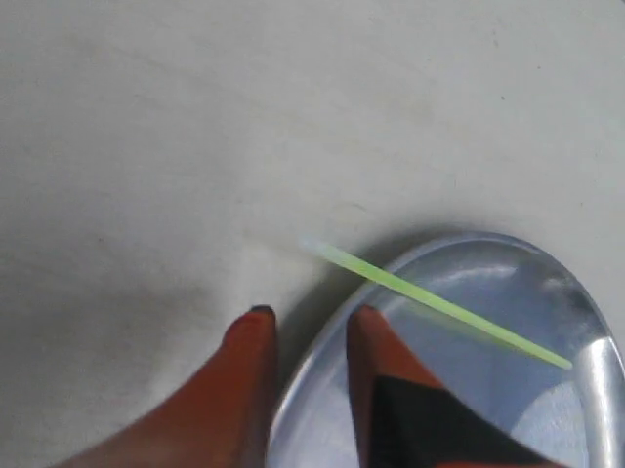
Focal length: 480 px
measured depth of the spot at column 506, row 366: 23.3 centimeters
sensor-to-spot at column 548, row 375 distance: 24.9 centimeters
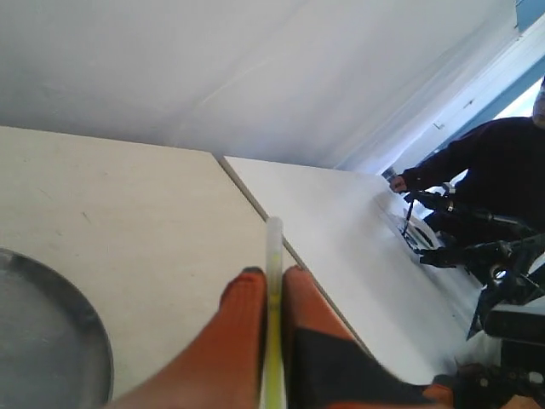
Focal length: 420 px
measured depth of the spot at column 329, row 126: 148.0 centimeters
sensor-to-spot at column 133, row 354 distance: 48.6 centimeters
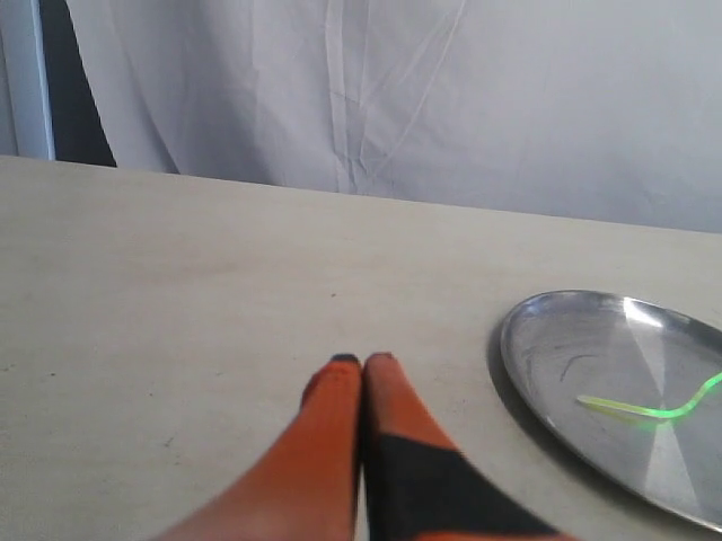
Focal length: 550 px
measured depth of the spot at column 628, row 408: 42.6 centimeters
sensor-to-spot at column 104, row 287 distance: 43.9 centimeters
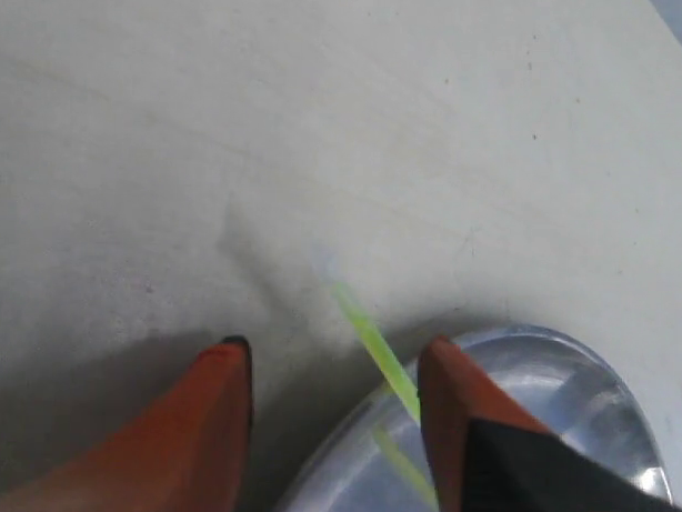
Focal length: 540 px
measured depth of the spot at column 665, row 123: 31.8 centimeters
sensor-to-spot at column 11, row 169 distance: 9.5 centimeters
